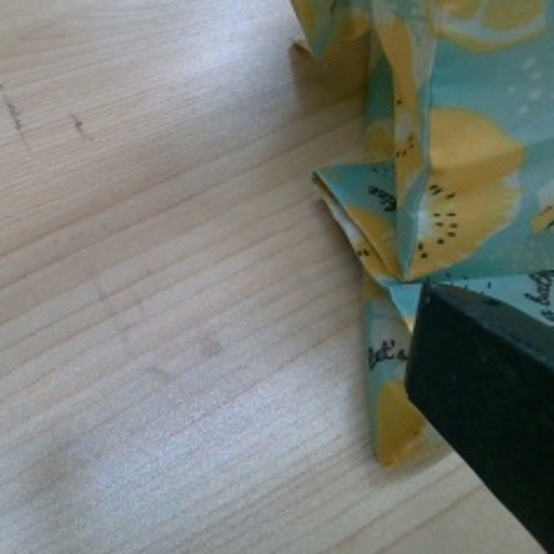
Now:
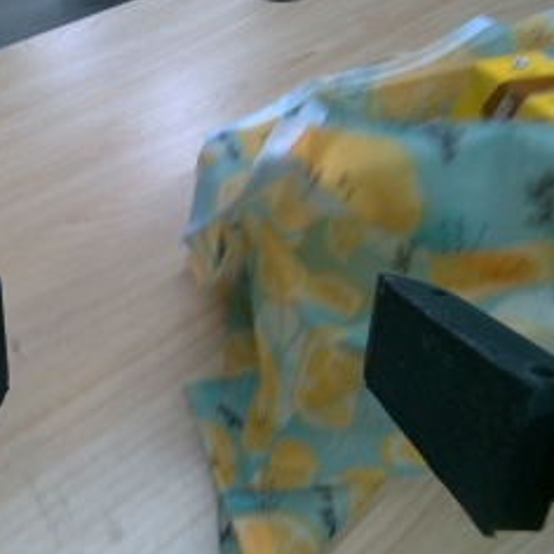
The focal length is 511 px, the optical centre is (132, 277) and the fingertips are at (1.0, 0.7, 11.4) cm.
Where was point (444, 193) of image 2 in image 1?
out of view
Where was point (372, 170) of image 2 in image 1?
out of view
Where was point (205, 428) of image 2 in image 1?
[347, 218]
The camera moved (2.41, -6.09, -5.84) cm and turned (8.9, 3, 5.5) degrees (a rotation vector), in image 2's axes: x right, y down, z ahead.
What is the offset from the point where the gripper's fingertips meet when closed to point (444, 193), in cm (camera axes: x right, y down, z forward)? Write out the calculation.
Same point in image 1: out of view, so can't triangulate
Depth by eye ≈ 16.1 cm
Right of the camera = (x - centre x) × depth / focal length = (444 - 132) × 16.1 / 511 = 9.8 cm
Down from the camera = (y - centre y) × depth / focal length = (193 - 277) × 16.1 / 511 = -2.6 cm
Offset = (right, down, depth) - fingertips = (9.8, -2.6, 16.1) - (1.0, 0.7, 11.4) = (8.8, -3.3, 4.7) cm
Between the fingers? no
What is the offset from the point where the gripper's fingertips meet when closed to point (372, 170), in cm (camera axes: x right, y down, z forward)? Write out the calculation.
Same point in image 1: out of view, so can't triangulate
Depth by eye ≈ 16.2 cm
Right of the camera = (x - centre x) × depth / focal length = (372 - 132) × 16.2 / 511 = 7.6 cm
Down from the camera = (y - centre y) × depth / focal length = (170 - 277) × 16.2 / 511 = -3.4 cm
Offset = (right, down, depth) - fingertips = (7.6, -3.4, 16.2) - (1.0, 0.7, 11.4) = (6.6, -4.1, 4.8) cm
Between the fingers? no
